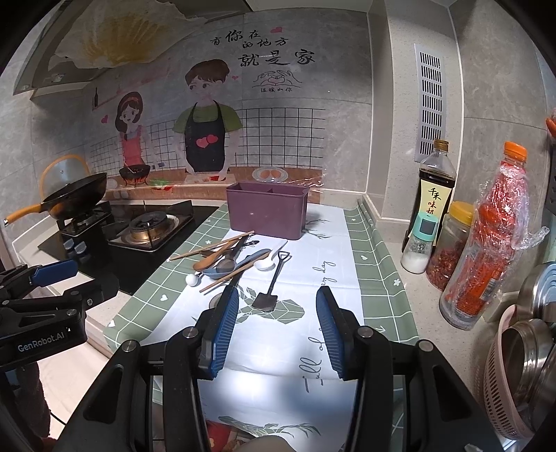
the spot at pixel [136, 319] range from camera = 26.6 cm
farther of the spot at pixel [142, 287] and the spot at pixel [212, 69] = The spot at pixel [212, 69]
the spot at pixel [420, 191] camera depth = 35.9 cm
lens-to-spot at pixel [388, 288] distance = 33.1 cm
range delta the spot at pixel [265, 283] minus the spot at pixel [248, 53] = -11.9 cm
